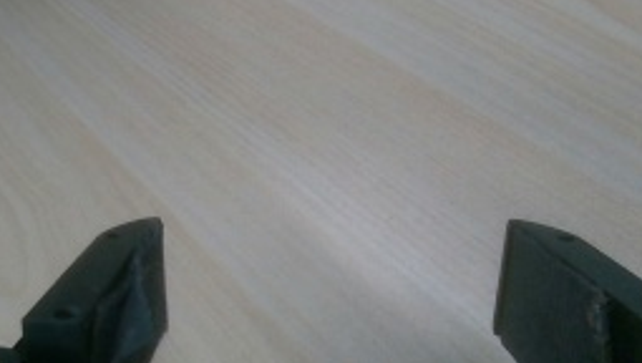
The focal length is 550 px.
<question>Pick the nearer of the spot at (434,235) and the spot at (368,18).
A) the spot at (434,235)
B) the spot at (368,18)</question>
<answer>A</answer>
<question>How far from the camera would you say the spot at (300,92) is?
A) 174 millimeters
B) 572 millimeters
C) 96 millimeters
D) 315 millimeters</question>
<answer>A</answer>
<question>The spot at (89,66) closer than the spot at (487,270)?
A) No
B) Yes</question>
<answer>A</answer>
<question>Give the depth of the spot at (230,306) relative to the camera.
A) 140 millimeters
B) 296 millimeters</question>
<answer>A</answer>
